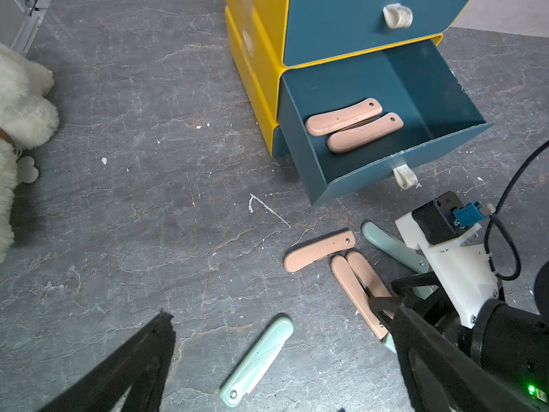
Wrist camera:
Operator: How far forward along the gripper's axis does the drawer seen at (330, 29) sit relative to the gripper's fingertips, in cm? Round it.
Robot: About 15 cm
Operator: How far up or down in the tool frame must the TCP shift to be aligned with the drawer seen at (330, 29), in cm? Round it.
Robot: 12 cm up
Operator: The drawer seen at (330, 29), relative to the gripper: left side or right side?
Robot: Right
